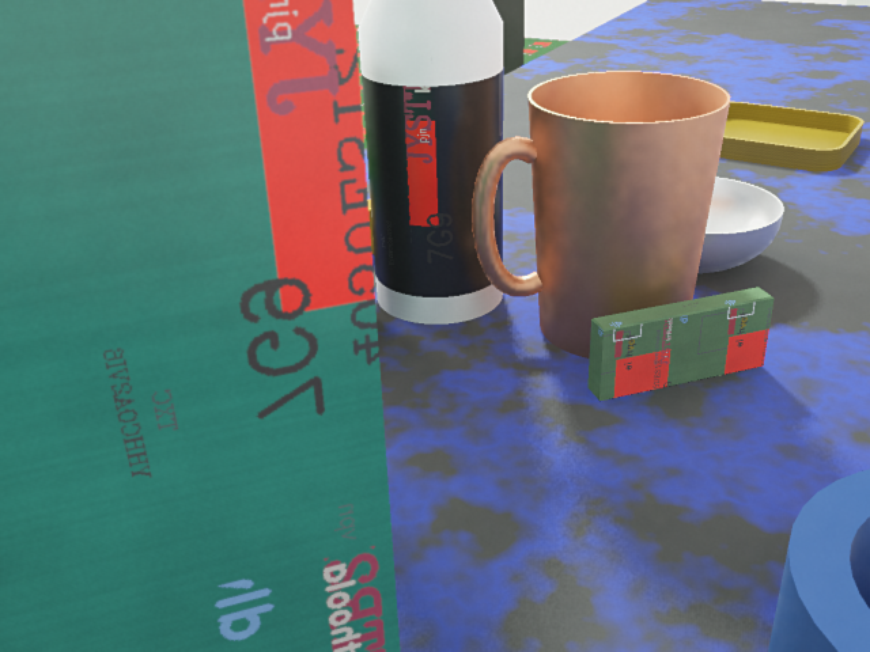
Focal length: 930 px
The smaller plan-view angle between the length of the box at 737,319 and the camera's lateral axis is 18 degrees.
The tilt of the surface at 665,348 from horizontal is 90 degrees.
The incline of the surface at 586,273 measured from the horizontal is 86 degrees.
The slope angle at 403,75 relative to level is 90 degrees.
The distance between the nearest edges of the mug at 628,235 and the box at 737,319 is 0.01 meters.
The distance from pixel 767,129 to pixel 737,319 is 0.38 meters.
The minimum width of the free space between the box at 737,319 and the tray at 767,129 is 0.27 meters.
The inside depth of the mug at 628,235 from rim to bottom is 0.11 meters.
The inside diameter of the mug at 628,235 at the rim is 0.08 meters.
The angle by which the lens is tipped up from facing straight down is 61 degrees.
